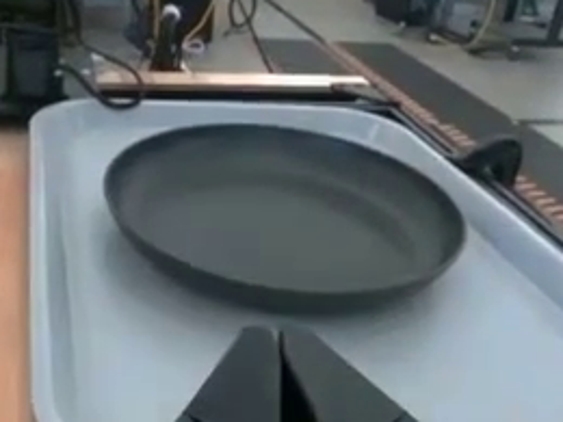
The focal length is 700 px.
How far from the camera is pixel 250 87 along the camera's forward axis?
78.5 centimetres

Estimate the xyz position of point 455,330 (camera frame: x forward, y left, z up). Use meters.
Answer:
(0.408, -0.097, -0.068)

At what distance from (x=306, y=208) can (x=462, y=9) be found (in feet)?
15.054

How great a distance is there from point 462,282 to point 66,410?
264mm

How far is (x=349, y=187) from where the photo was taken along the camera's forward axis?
1.866 ft

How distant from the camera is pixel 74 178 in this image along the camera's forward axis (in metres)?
0.543

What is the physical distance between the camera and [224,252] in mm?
465

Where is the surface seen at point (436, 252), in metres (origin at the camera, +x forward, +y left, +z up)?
(0.470, -0.099, -0.027)

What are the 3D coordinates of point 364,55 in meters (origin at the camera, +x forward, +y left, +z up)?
(4.091, -0.454, 0.877)

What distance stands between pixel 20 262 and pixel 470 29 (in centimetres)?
456.8

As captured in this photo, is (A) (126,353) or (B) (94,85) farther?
(B) (94,85)

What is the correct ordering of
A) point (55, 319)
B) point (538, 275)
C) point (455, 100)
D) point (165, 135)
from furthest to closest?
point (455, 100) > point (165, 135) > point (538, 275) > point (55, 319)

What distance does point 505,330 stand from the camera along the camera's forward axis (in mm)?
412

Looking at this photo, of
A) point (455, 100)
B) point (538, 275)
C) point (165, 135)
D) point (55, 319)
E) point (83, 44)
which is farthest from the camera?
point (455, 100)

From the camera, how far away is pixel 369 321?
41.0cm

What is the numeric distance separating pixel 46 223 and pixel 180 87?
1.181 ft

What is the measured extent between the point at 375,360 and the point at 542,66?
4.481 m

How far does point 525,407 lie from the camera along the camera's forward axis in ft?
1.159

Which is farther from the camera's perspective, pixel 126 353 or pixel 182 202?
pixel 182 202

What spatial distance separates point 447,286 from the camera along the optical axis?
454mm

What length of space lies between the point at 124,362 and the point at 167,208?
0.170m

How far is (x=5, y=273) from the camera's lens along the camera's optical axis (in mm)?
414

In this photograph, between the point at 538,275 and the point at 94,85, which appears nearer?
the point at 538,275
